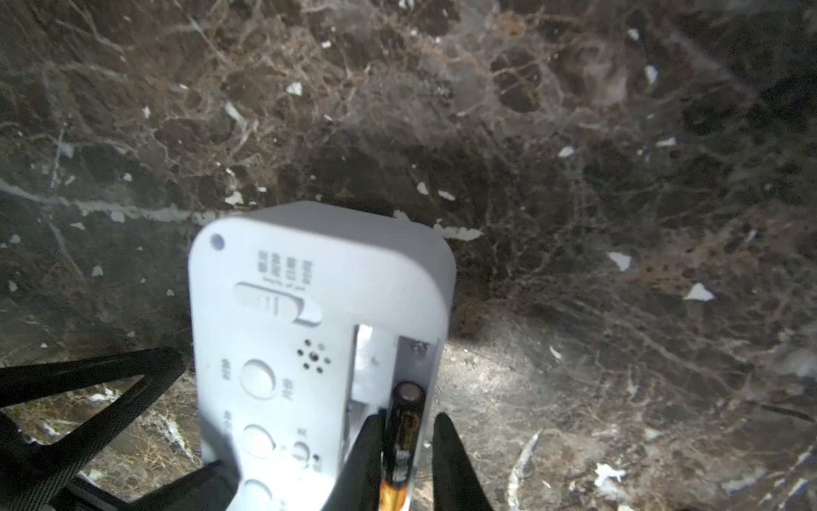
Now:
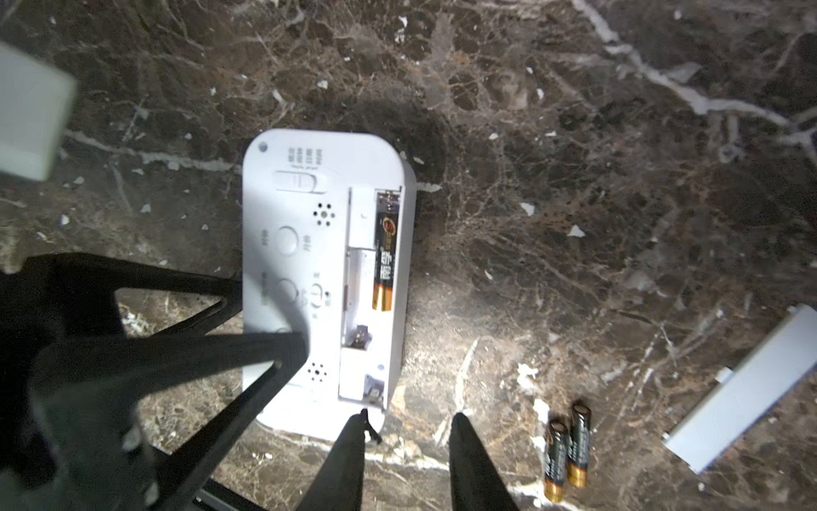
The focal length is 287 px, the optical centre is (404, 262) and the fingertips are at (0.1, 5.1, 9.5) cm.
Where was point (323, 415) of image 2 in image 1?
out of view
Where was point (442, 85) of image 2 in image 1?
[479, 74]
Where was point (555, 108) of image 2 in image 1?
[677, 97]
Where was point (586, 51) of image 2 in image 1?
out of view
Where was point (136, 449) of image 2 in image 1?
out of view
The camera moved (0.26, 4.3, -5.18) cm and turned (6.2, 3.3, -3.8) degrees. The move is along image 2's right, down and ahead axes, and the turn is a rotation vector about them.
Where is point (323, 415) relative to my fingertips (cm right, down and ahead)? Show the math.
Match in image 1: out of view, so can't triangulate
Depth ~ 14.1 cm
Right of the camera ~ -4.0 cm
Down from the camera ~ 7.0 cm
Offset = (right, down, depth) - fingertips = (-4.0, 7.0, 14.1) - (0.1, 5.1, 9.5) = (-4.1, 1.9, 4.6) cm
Between the fingers? no
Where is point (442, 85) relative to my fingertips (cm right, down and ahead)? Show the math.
Match in image 1: (479, 74)
Lens distortion: small, but non-square pixels can throw off triangulation
Depth ~ 15.5 cm
Right of the camera ~ 2.0 cm
Down from the camera ~ -8.9 cm
Offset = (right, down, depth) - fingertips = (2.0, -8.9, 15.5) - (0.1, 5.1, 9.5) = (1.9, -14.0, 6.0) cm
Between the fingers? no
